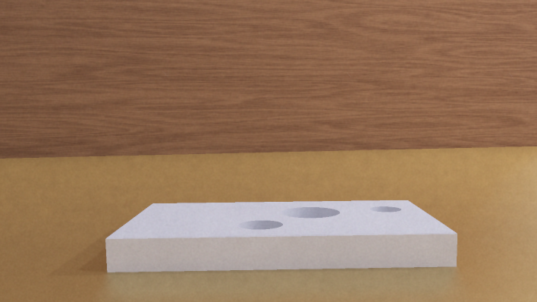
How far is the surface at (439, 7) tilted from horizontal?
90 deg
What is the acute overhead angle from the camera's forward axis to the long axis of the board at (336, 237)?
89 deg
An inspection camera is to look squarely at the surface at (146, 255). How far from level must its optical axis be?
0 deg
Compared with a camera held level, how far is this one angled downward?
4 deg
